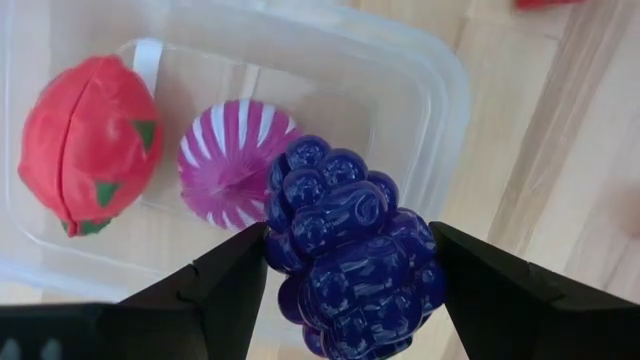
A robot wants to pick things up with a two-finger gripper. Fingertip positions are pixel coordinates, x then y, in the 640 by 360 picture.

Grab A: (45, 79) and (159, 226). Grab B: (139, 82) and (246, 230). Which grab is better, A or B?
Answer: A

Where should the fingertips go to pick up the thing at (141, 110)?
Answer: [[101, 233], [125, 44]]

